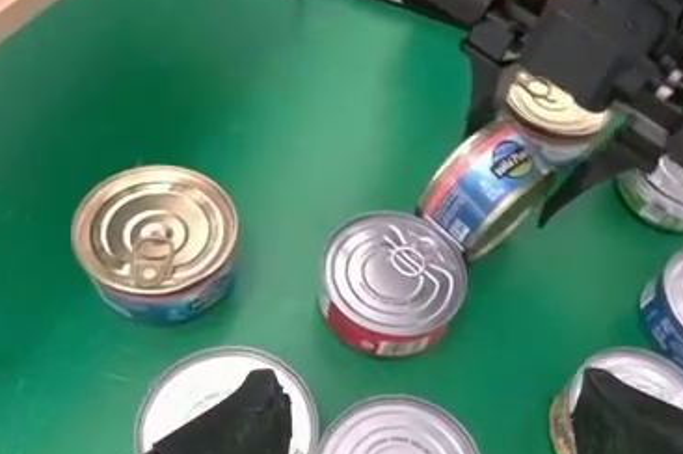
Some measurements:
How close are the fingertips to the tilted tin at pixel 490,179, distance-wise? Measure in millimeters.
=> Distance is 256 millimeters.
